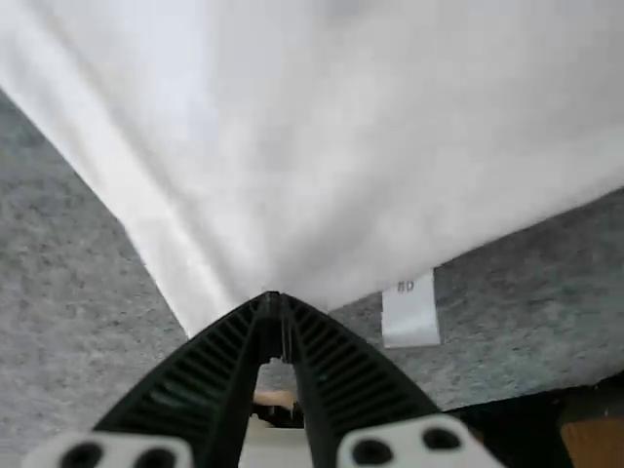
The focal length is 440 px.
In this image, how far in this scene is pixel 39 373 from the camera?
0.215 metres

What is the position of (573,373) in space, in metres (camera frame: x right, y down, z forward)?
(0.127, 0.067, 0.207)

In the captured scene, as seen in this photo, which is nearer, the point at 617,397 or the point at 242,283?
the point at 242,283

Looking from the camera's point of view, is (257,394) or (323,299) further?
(257,394)

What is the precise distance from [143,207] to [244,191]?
32mm

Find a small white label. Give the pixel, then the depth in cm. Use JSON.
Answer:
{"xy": [409, 312], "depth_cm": 17.1}

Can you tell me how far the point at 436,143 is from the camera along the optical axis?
11.7 centimetres

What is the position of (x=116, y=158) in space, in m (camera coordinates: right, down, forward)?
(-0.051, -0.020, 0.124)

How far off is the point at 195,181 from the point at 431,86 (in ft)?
0.225

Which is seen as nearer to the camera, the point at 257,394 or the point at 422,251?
the point at 422,251

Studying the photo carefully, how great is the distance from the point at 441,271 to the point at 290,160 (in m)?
0.070

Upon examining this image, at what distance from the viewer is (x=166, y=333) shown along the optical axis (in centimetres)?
18.7

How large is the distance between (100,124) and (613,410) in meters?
0.257

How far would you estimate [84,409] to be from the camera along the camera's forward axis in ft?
0.794

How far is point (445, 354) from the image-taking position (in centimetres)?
19.5

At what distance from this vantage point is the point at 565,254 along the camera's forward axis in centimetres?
14.9

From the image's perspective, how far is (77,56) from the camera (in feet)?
0.342

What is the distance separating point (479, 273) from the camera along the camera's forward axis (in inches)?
6.15
